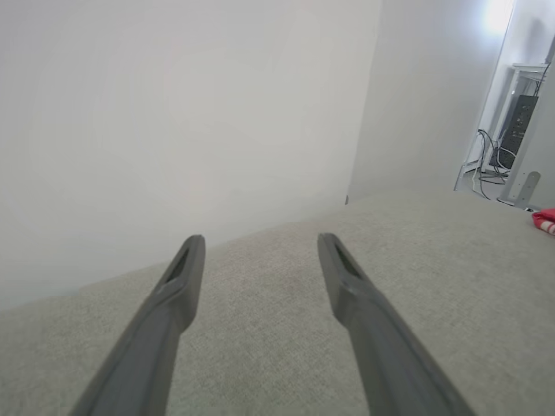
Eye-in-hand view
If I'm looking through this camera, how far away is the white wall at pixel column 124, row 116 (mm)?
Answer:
I'd estimate 332 mm.
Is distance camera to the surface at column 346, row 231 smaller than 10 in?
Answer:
no
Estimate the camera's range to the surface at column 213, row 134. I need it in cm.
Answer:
It's 41.9 cm away.
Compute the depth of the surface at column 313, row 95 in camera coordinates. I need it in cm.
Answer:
Around 52.2 cm.
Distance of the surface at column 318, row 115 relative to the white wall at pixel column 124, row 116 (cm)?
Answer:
About 34.6 cm.
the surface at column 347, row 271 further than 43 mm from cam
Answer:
yes
